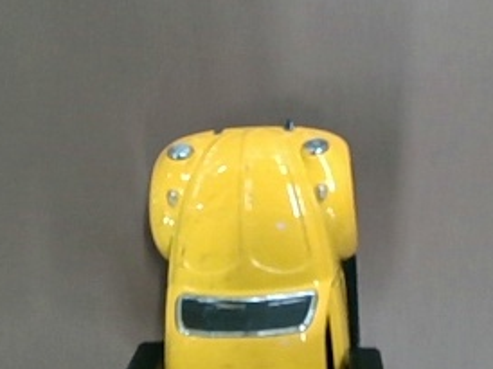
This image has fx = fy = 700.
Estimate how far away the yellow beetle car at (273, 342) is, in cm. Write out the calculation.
Real size ≈ 3.8 cm
Edge pixels: (166, 351), (351, 337)
Size in pixels = √((351 − 166)² + (351 − 337)²) = 186 px
Distance from the camera = focal length × real size ÷ size in pixels = 700 × 3.8 ÷ 186 = 14.3 cm
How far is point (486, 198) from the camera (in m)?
0.179
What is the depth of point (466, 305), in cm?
17.9
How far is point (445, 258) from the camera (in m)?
0.178
